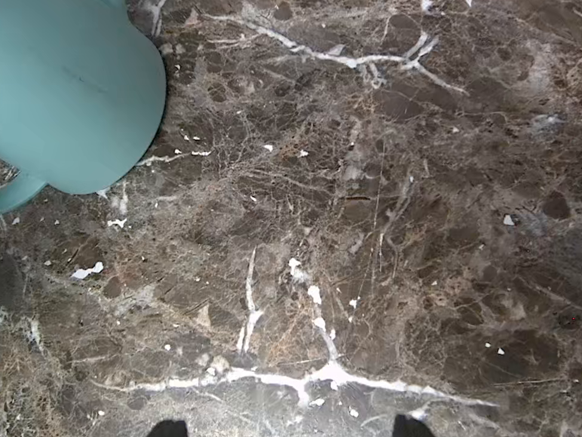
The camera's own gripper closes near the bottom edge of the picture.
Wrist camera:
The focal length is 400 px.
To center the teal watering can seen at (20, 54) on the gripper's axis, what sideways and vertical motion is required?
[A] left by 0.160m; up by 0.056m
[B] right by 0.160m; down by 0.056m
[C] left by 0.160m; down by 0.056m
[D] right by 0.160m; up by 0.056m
A
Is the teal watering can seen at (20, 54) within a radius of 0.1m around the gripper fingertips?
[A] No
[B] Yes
A
